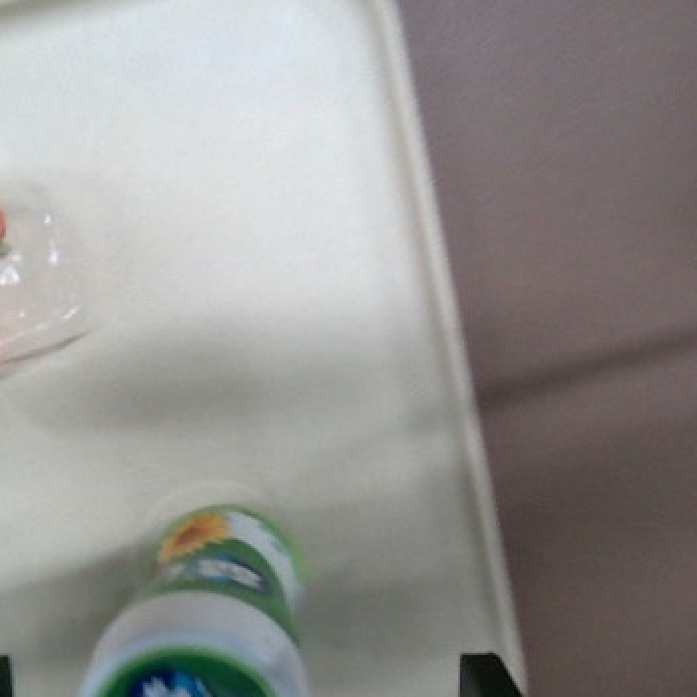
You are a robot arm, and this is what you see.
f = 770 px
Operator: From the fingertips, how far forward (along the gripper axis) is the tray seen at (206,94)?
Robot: 8.5 centimetres.
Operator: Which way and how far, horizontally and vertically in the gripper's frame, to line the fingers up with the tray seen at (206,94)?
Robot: 1.6 centimetres left, 13.2 centimetres up.
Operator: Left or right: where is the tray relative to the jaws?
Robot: Left.
